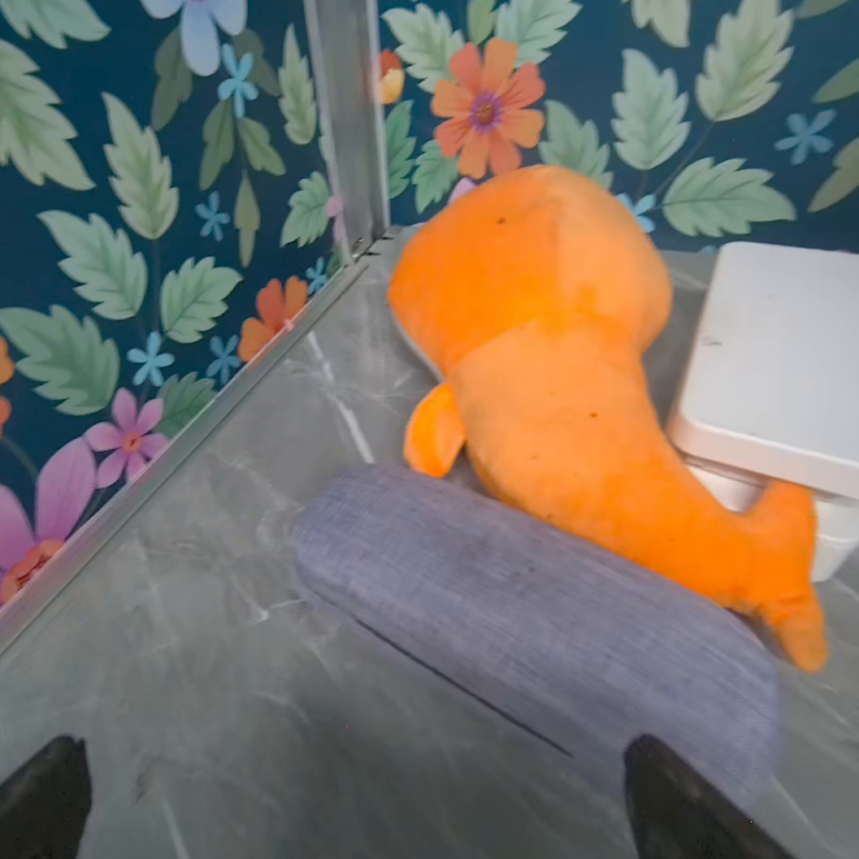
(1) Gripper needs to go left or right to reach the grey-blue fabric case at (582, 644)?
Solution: right
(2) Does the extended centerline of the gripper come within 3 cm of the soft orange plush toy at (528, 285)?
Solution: no
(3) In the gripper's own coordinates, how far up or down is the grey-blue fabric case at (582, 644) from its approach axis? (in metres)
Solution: 0.029 m down
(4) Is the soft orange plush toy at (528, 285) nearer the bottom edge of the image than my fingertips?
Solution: no
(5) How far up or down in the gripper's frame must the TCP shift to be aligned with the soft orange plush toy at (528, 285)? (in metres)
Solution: 0.045 m up
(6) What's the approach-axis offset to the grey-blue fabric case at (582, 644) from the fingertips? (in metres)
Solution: 0.054 m
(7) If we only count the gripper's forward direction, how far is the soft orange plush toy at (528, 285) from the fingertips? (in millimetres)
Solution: 163 mm
